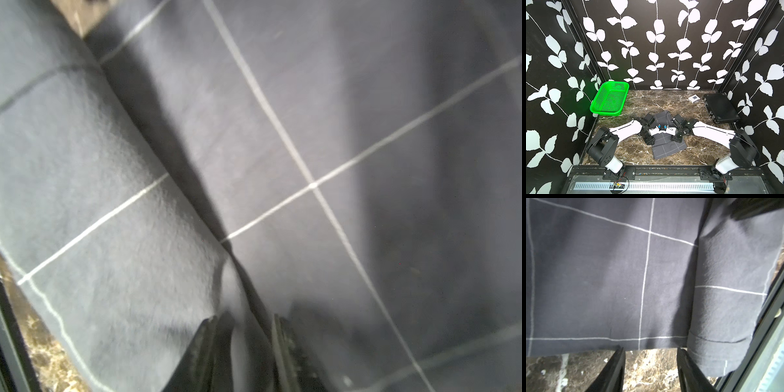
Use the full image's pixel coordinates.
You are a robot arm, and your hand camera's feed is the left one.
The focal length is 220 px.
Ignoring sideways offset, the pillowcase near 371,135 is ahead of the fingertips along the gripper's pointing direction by thirty-one millimetres.
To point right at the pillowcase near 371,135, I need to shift fifty-four millimetres to the right and sixty-nine millimetres up.
